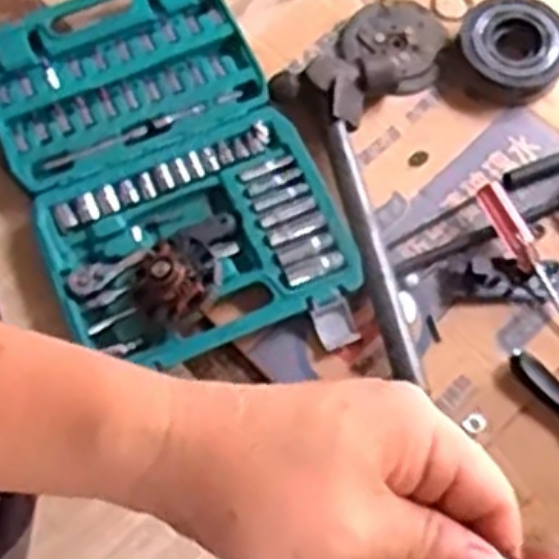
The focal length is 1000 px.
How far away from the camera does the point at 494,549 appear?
1.070ft

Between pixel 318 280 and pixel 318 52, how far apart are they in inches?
9.91

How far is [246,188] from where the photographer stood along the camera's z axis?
0.897 metres

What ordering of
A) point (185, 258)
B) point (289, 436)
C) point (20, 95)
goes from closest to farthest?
point (289, 436)
point (185, 258)
point (20, 95)

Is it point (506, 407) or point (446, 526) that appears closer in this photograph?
point (446, 526)

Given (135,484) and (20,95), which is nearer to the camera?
(135,484)

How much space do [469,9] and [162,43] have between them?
1.018 ft

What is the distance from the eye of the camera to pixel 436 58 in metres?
0.989

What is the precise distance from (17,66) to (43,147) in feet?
0.340

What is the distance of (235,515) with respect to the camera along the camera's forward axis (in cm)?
30.1

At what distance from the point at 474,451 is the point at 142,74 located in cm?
70.3

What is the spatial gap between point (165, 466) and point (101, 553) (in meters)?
0.520

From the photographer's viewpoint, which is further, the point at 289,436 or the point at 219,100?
the point at 219,100

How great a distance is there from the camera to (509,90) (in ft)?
3.215

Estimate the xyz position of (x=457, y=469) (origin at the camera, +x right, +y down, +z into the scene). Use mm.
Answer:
(56, 60, 322)

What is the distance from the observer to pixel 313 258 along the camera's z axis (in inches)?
34.44

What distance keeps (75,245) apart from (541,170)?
0.434 metres

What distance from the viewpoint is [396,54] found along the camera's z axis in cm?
98.0

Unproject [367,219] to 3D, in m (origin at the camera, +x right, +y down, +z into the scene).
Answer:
(0.077, -0.053, 0.882)

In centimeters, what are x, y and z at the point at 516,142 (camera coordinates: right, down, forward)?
(22.5, -13.0, 96.3)

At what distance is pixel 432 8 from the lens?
1.015m

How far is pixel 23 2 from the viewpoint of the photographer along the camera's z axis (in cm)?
101.5

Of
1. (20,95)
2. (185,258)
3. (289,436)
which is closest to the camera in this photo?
(289,436)
